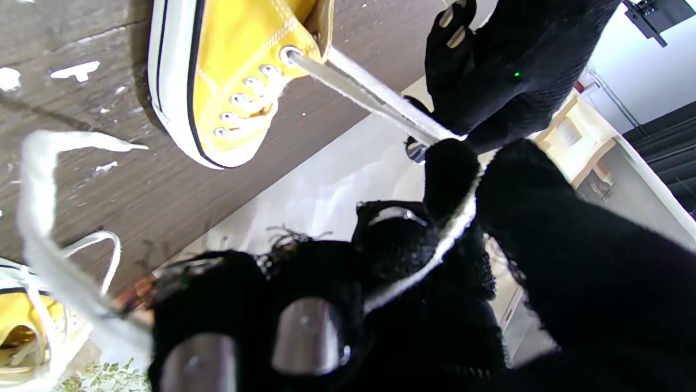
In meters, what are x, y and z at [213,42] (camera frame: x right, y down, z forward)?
(-0.073, -0.083, 0.171)

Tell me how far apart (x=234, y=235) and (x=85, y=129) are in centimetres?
36.5

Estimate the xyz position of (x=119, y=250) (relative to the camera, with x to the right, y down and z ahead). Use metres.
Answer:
(-0.255, 0.061, 0.349)

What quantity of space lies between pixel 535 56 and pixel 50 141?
0.886 feet

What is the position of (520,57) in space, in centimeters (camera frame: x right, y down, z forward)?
(8.9, -7.1, 16.1)

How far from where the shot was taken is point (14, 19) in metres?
0.12

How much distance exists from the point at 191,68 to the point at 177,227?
30.6 cm

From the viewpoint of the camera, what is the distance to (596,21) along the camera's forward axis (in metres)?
0.15

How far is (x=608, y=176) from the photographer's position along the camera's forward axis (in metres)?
0.87

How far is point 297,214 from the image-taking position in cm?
58.7

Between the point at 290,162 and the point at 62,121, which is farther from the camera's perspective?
the point at 290,162

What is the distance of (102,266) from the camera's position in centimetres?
34.8

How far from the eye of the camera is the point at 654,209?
0.83 meters

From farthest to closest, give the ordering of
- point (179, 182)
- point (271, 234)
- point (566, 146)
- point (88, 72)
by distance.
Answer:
1. point (566, 146)
2. point (271, 234)
3. point (179, 182)
4. point (88, 72)

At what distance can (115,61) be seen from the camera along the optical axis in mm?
169

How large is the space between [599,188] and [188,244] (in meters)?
1.04

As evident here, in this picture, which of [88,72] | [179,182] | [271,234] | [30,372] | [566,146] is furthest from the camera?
[566,146]

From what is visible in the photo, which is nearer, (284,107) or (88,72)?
(88,72)

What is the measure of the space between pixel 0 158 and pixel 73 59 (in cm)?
7.1

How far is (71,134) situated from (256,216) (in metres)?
0.38

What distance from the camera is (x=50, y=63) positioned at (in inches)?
5.73

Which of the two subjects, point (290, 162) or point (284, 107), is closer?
point (284, 107)

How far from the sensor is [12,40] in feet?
0.42
